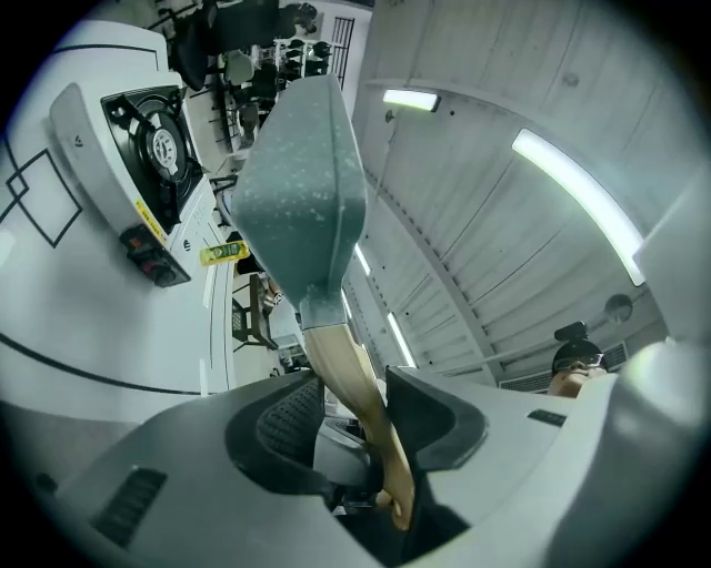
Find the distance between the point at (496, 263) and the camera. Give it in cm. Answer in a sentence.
From where the picture was taken, the point at (496, 263) is about 147.3 centimetres away.
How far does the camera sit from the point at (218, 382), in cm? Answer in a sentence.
The point at (218, 382) appears at a camera distance of 34.9 centimetres.
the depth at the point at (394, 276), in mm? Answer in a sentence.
In camera coordinates, the point at (394, 276) has a depth of 3385 millimetres.
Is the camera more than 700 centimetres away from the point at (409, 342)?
No
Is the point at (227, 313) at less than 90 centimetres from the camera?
Yes
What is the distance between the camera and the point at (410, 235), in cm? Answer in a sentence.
The estimated depth of the point at (410, 235) from the camera is 244.1 centimetres.
